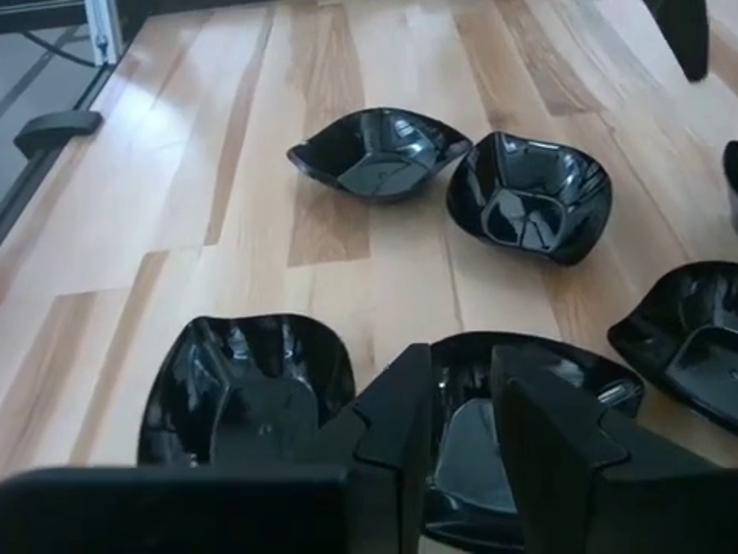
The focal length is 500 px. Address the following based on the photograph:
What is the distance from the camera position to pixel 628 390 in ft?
0.56

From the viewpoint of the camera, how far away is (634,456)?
0.188ft

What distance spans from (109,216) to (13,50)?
1.120 ft

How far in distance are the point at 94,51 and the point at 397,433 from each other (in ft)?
1.79

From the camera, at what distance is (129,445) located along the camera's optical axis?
220 mm

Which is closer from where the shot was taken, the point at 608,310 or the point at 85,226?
the point at 608,310

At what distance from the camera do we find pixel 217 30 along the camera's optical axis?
51.4cm

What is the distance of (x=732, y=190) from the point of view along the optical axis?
23.4 centimetres

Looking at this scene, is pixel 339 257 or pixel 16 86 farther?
pixel 16 86

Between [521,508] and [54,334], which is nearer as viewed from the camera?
[521,508]

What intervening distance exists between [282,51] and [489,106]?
8.30 inches

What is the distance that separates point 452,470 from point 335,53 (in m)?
0.39

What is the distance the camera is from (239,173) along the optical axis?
0.34 metres

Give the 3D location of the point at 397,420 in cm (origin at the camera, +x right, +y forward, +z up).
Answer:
(0.4, 7.0, -2.0)

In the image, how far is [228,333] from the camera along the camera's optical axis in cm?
22.7

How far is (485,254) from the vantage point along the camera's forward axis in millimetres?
266

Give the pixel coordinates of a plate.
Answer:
(583, 383)

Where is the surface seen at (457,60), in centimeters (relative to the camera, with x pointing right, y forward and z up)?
(7.5, 41.5, 18.3)
